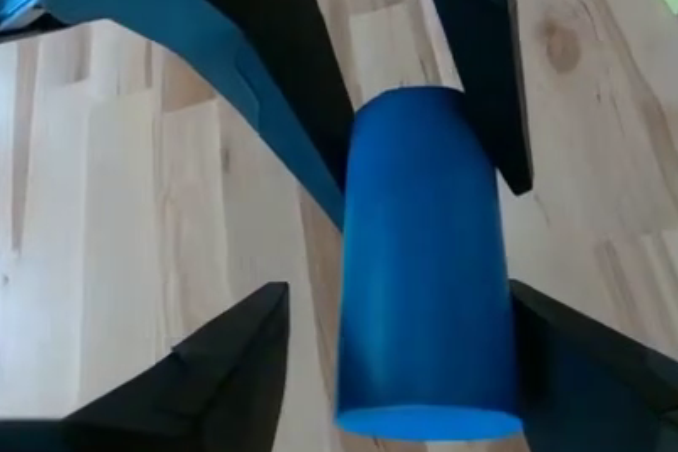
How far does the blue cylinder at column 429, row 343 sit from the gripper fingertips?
31 mm

